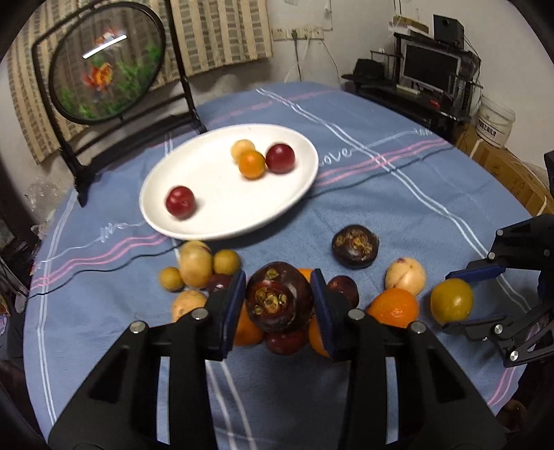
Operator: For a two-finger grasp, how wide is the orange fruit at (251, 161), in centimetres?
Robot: About 3.6 centimetres.
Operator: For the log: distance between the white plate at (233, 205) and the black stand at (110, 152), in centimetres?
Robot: About 39.7 centimetres.
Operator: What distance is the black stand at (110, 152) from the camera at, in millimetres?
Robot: About 380 millimetres.
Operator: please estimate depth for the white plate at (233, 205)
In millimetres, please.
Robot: About 260 millimetres.
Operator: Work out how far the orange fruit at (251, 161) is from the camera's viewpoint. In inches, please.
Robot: About 10.6 inches.
